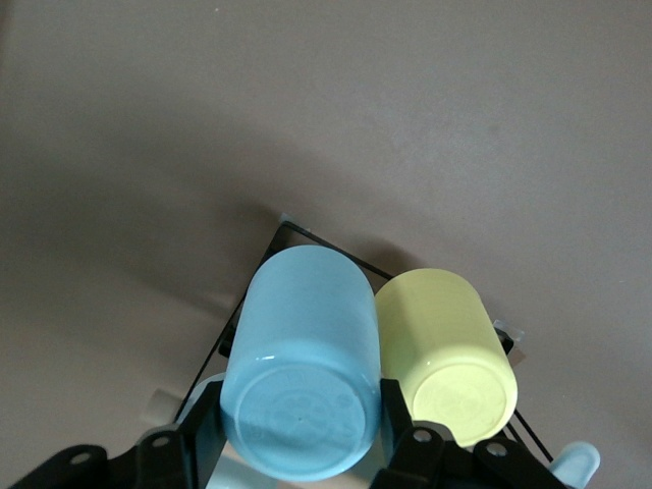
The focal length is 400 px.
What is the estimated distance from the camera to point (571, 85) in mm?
301

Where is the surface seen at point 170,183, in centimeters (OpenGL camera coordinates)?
(-12.8, 5.3, -31.8)

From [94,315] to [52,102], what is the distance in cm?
17.8

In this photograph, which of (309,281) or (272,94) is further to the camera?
(272,94)

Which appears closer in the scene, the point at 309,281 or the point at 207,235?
the point at 309,281

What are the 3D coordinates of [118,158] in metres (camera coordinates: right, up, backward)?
(-0.168, 0.072, -0.312)

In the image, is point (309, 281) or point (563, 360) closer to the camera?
point (309, 281)

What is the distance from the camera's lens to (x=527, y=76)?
0.299 m

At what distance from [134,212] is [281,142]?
0.442 feet

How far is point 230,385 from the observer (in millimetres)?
132

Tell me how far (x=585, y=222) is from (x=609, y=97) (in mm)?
99

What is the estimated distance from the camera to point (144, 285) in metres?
0.340

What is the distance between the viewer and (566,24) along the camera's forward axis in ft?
0.952

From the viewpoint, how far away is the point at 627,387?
0.371 metres

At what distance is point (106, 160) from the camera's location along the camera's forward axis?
0.313 metres

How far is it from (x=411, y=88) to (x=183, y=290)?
0.250m

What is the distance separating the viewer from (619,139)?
0.312m

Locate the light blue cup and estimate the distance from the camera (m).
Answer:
(301,382), 0.129 m
